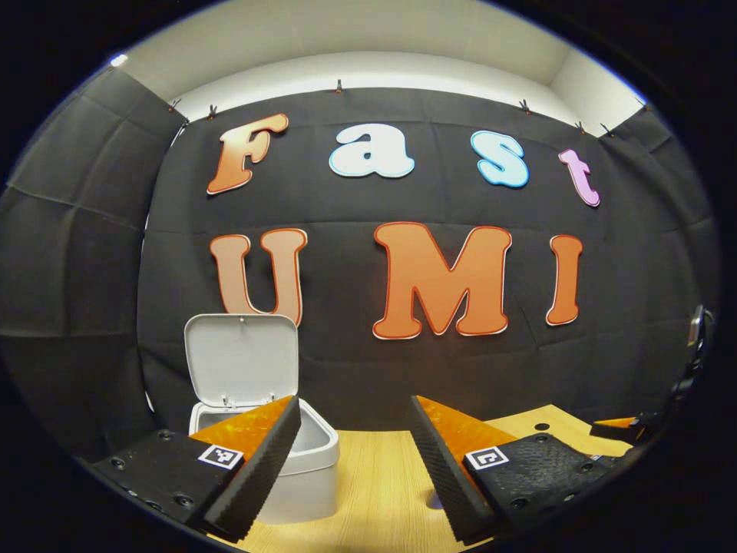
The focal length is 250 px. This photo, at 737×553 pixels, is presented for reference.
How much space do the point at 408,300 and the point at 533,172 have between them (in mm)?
645

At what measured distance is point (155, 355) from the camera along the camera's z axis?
1.994 feet

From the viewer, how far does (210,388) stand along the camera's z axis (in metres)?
0.37

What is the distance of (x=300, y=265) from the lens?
61.5 cm

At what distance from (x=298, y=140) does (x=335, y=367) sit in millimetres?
857

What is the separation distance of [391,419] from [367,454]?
14.5cm

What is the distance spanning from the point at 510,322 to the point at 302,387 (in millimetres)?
627

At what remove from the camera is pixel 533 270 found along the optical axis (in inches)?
23.74

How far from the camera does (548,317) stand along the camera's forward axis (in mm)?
598

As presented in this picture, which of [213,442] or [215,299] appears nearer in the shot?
[213,442]

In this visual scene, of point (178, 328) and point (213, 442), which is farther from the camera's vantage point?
point (178, 328)

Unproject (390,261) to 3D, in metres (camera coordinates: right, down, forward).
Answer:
(0.054, -0.042, 0.603)

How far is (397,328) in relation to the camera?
60.6 cm

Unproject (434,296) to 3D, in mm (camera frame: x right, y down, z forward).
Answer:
(166, 57, 601)

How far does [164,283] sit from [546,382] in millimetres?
1370

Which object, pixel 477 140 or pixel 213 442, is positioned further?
pixel 477 140

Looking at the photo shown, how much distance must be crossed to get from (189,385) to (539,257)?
122.7cm

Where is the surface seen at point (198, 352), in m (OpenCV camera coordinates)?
(-0.317, 0.162, 0.361)

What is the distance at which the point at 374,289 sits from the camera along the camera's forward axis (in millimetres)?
612

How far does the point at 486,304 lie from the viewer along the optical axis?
0.60 metres

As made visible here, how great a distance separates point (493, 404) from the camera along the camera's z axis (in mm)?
605
